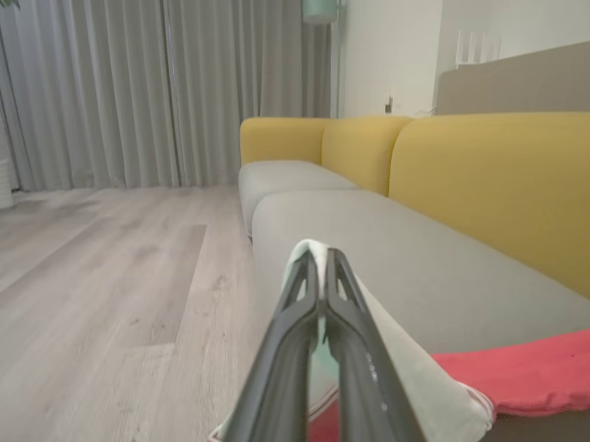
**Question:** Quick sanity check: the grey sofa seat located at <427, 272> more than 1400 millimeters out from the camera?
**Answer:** Nope

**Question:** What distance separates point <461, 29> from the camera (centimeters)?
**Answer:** 151.5

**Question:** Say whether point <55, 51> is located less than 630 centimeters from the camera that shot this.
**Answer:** Yep

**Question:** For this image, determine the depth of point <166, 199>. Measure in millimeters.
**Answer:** 2835

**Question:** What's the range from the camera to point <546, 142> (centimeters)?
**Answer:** 68.6

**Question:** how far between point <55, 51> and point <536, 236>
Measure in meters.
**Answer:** 3.747

